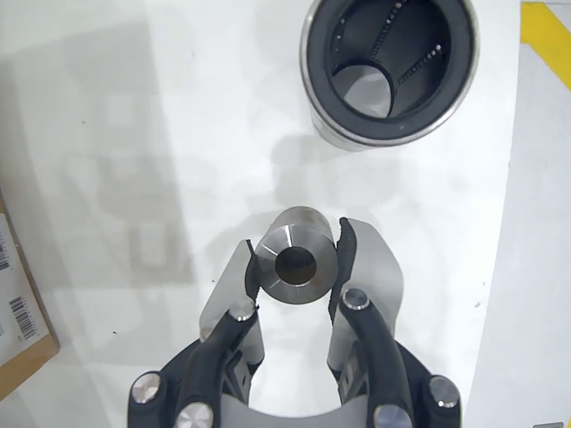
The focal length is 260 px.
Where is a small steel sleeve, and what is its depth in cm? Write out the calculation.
Location: (298, 261)
Edge pixels: (256, 257), (336, 253)
Span in pixels = √((336 - 256)² + (257 - 253)²) = 80 px
True span ≈ 3.3 cm
Distance from the camera = focal length · true span / span in pixels = 260 · 3.3 / 80 = 10.7 cm
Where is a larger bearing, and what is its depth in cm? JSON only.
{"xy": [389, 52], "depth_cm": 10.7}
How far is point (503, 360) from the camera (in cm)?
84.0
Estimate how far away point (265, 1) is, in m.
0.124
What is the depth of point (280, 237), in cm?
10.7
